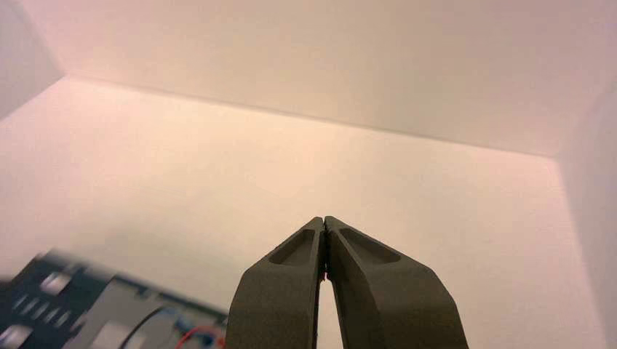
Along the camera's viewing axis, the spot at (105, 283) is 13.7 in out.
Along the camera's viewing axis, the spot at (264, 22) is 19.5 in out.
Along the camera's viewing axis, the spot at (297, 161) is 22.3 in out.
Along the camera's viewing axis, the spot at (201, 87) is 25.5 in out.
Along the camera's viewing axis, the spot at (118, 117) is 25.9 in out.
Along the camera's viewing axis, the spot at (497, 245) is 17.8 in out.
